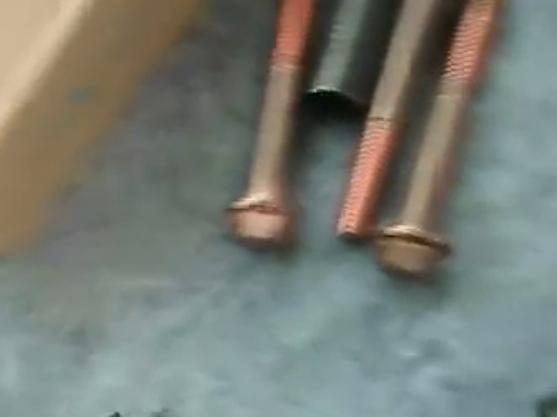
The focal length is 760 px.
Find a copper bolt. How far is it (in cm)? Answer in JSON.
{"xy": [413, 246], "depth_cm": 18.3}
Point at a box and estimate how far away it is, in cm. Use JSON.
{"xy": [12, 31], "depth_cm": 22.5}
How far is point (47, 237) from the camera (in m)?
0.22
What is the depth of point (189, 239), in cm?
21.0
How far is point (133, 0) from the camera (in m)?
0.18
